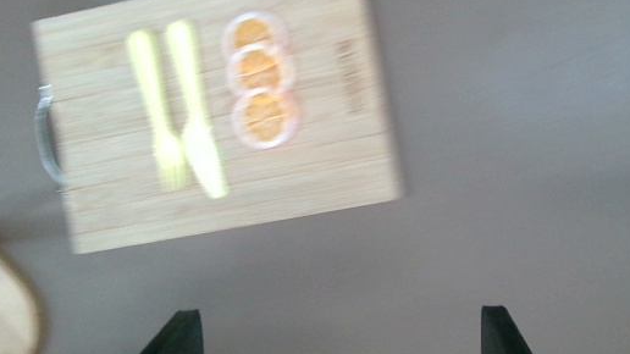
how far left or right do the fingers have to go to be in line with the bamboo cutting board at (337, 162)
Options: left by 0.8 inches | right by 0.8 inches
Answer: left by 0.8 inches
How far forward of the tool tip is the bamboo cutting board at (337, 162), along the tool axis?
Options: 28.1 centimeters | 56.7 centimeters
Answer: 28.1 centimeters
